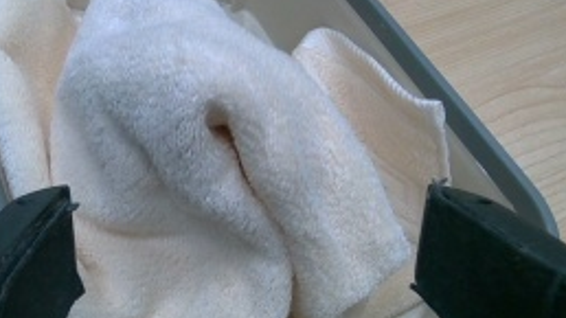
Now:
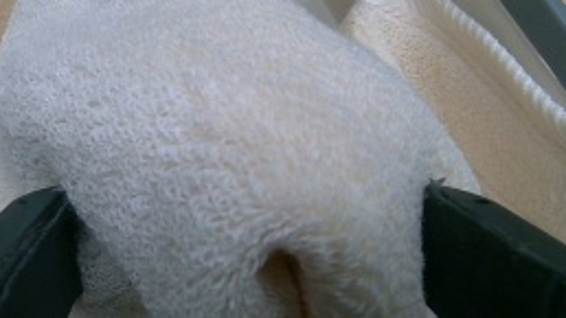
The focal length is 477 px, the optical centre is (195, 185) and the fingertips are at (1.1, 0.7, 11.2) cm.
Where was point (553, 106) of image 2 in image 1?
[401, 90]
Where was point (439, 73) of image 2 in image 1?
[351, 90]
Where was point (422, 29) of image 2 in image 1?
[339, 63]
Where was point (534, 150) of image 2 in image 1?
[401, 124]
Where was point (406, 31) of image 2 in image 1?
[330, 65]
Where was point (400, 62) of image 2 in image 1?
[327, 86]
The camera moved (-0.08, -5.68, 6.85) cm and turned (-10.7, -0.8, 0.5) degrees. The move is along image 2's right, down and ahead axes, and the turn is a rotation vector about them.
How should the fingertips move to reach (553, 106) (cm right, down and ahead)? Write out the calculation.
In image 1: (401, 90)
Lens distortion: small
Without the rotation = (401, 90) rotated by (10.7, 0.8, -0.5) degrees = (420, -10)
Parallax in x = 420 - 553 = -133 px
Pixels from centre = 420 - 195 = 225 px
Depth = (focal length * move right - pixels from centre * move ahead) / parallax = (477 * (-0.08) - 225 * 6.85) / (-133) = (-38.16 - 1541.25) / (-133) = -1579.41 / (-133) = 11.9 cm
Right of the camera ~ 9.1 cm
Down from the camera ~ -2.0 cm
Offset = (right, down, depth) - fingertips = (9.1, -2.0, 11.9) - (1.1, 0.7, 11.2) = (8.0, -2.7, 0.7) cm
Would the fingertips close on that exact spot? no
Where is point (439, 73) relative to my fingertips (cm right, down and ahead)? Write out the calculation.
In image 1: (351, 90)
Lens distortion: small
Without the rotation = (351, 90) rotated by (10.7, 0.8, -0.5) degrees = (366, -10)
Parallax in y = -10 - 73 = -83 px
Pixels from centre = -10 - 185 = -195 px
Depth = (focal length * move down - pixels from centre * move ahead) / parallax = (477 * (-5.68) - (-195) * 6.85) / (-83) = (-2709.36 - (-1335.75)) / (-83) = -1373.61 / (-83) = 16.5 cm
Right of the camera = (x - centre x) * depth / focal length = (439 - 195) * 16.5 / 477 = 8.4 cm
Down from the camera = (y - centre y) * depth / focal length = (73 - 185) * 16.5 / 477 = -3.9 cm
Offset = (right, down, depth) - fingertips = (8.4, -3.9, 16.5) - (1.1, 0.7, 11.2) = (7.3, -4.6, 5.3) cm
Would the fingertips close on that exact spot? no
